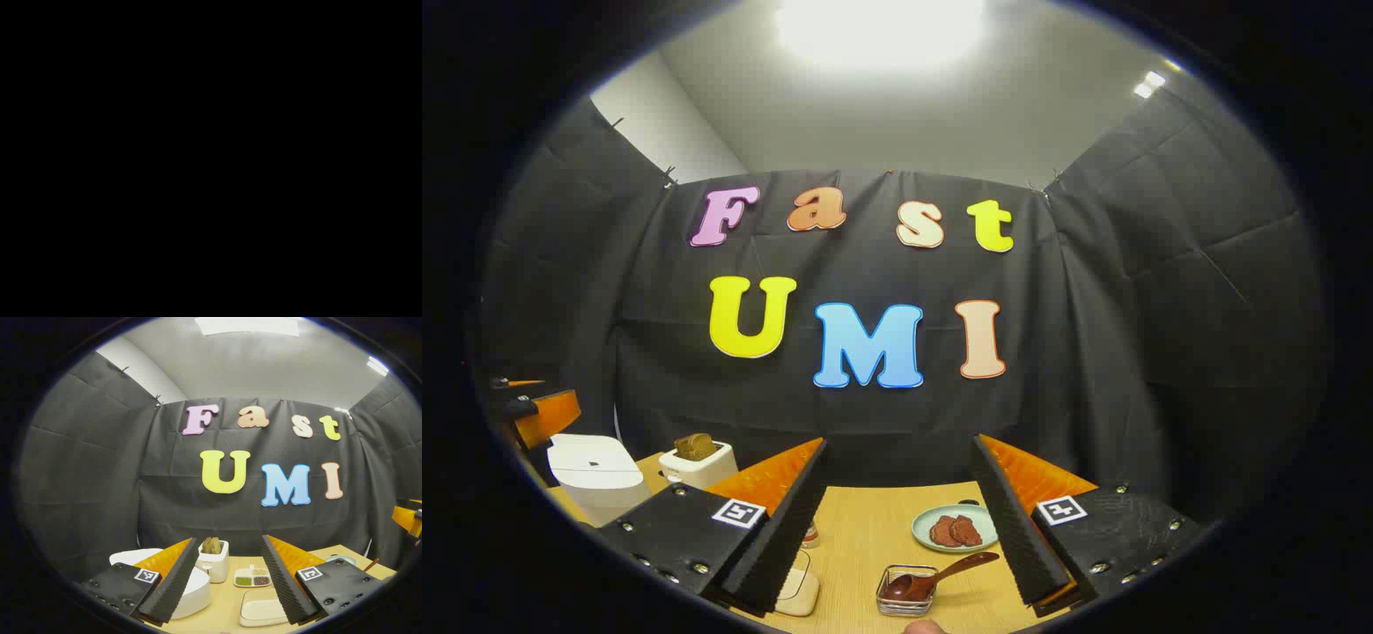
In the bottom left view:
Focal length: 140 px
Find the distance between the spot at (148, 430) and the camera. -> 119.3 centimetres
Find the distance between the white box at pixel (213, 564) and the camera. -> 45.3 centimetres
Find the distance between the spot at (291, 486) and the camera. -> 80.3 centimetres
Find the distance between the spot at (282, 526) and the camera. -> 75.1 centimetres
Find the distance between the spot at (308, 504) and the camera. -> 72.7 centimetres
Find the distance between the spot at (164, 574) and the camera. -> 7.2 centimetres
